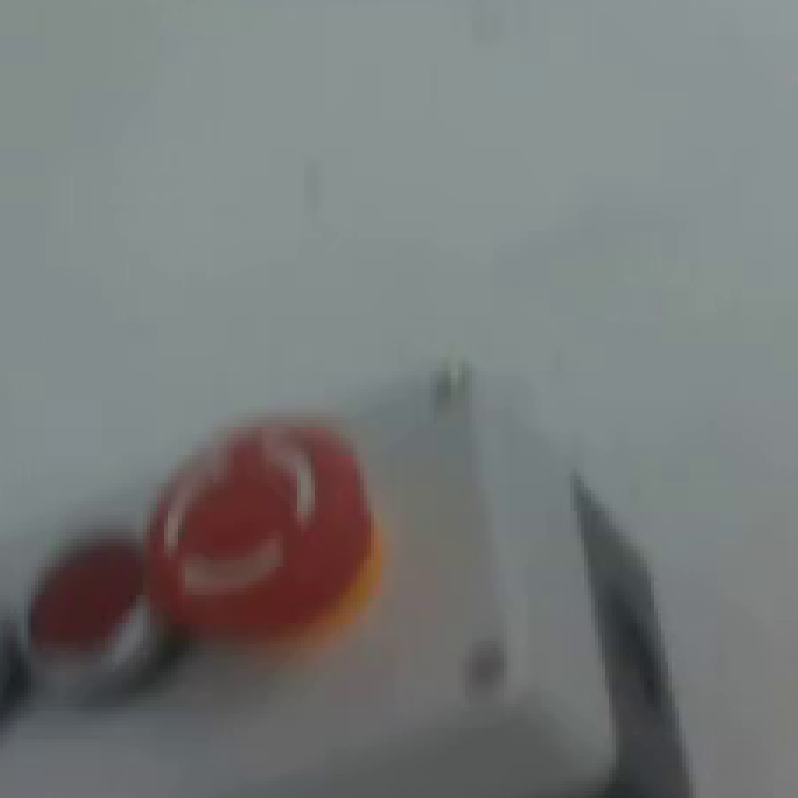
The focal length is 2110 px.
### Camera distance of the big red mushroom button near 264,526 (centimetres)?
32.4

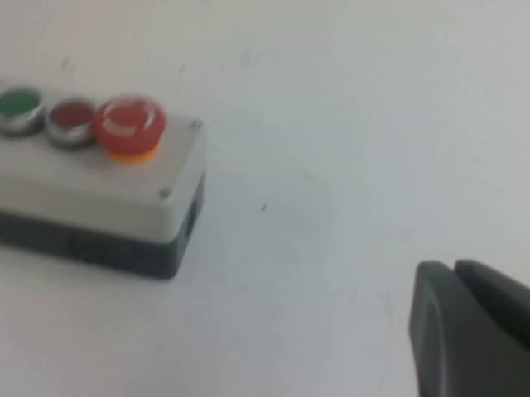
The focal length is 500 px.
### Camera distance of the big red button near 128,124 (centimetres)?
27.1

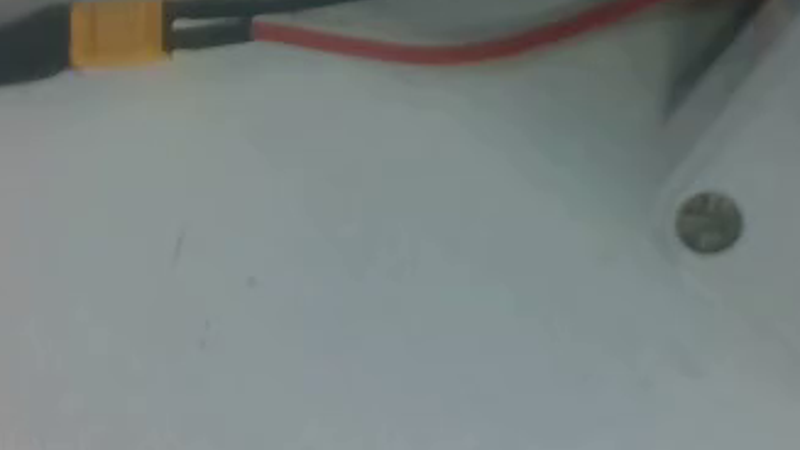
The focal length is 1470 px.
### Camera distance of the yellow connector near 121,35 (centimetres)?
23.5

